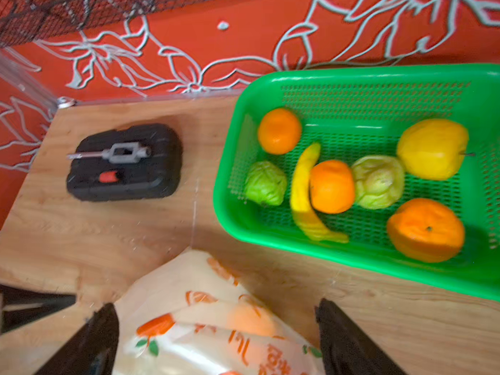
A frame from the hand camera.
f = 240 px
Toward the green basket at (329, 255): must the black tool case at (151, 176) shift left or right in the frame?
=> right
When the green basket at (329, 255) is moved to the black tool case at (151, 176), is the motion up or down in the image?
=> up
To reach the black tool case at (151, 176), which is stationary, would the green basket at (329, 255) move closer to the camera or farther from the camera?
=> farther
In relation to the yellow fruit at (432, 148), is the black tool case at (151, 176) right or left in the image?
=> left
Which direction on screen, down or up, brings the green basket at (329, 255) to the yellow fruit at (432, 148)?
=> up
